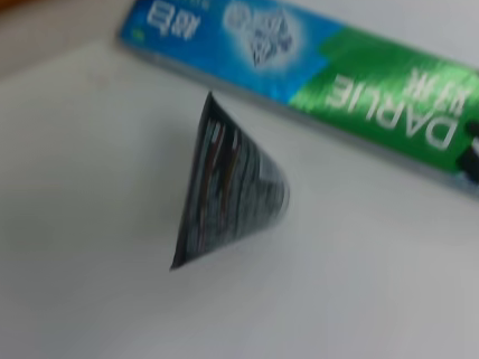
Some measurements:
Input: how far ahead along the gripper direction is the toothpaste seen at <467, 123>
(in mm)
Output: 205
Input: For alignment with the toothpaste seen at <467, 123>, what lateral step should the arm take, in mm? Count right as positive.
Output: 133
